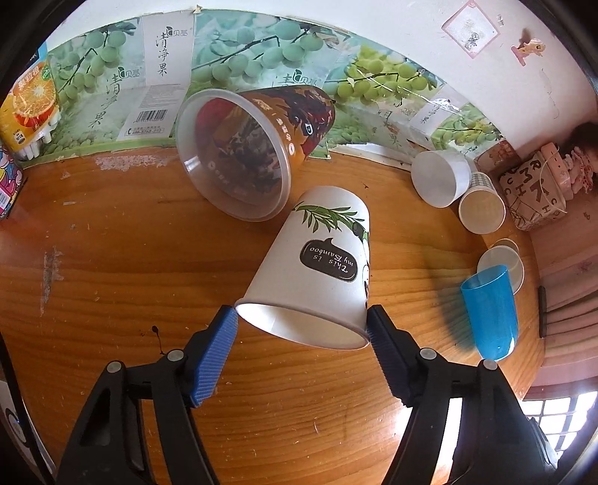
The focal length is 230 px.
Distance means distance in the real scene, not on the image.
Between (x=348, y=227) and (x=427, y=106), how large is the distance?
11.30 inches

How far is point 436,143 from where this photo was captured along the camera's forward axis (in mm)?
314

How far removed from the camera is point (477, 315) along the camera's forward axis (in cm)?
18.6

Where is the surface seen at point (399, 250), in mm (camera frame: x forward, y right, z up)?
(205, 96, -1)

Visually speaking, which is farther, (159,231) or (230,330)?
(159,231)

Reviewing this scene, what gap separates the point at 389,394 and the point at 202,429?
0.150 meters

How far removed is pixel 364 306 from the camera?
104 mm

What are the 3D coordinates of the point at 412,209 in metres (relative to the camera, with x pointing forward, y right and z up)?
(0.232, 0.126, 0.045)

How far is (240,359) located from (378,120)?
0.324 m

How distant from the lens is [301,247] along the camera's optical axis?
0.109 meters

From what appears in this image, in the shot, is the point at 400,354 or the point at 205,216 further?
the point at 205,216

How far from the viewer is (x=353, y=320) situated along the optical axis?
0.095 m

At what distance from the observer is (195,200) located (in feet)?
0.518

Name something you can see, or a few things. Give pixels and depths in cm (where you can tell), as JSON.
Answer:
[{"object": "wooden table", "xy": [112, 280], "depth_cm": 12.0}, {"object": "panda paper cup", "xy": [318, 269], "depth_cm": 10.1}, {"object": "clear plastic cup", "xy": [247, 149]}]

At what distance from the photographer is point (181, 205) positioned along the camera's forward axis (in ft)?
0.502

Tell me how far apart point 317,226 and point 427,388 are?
0.089m

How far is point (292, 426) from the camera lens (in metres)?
0.127

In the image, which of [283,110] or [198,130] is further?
[198,130]
